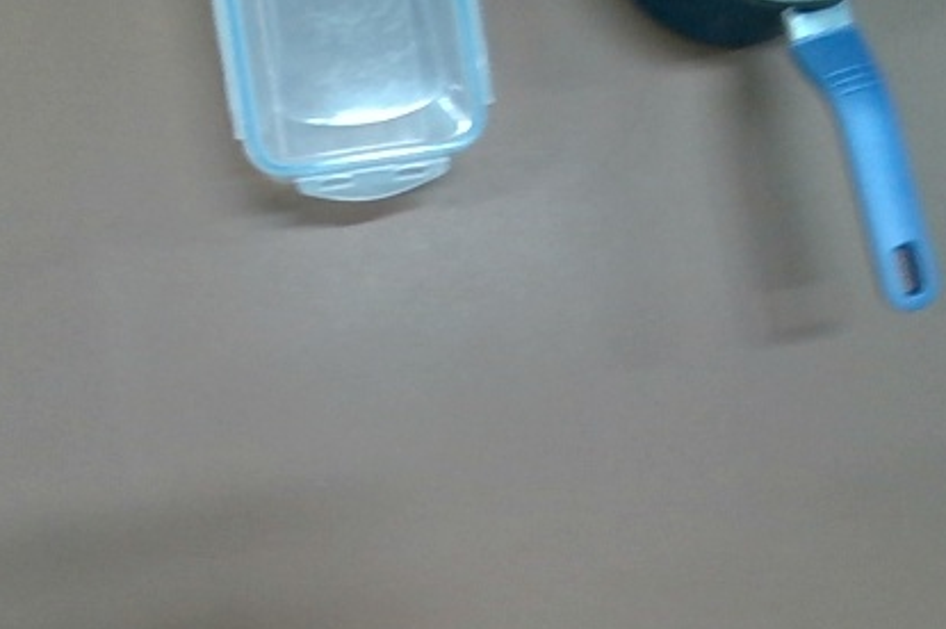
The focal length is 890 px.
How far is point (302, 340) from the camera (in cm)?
54.4
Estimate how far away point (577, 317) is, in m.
0.56
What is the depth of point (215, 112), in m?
0.53
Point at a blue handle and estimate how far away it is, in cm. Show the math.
Location: (830, 53)
Endpoints: (818, 13), (925, 304)
Apparent size = √((925 - 818)² + (304 - 13)²) = 310 px
Actual size ≈ 17.0 cm
Distance from the camera = focal length · actual size / apparent size = 890 · 17.0 / 310 = 48.8 cm
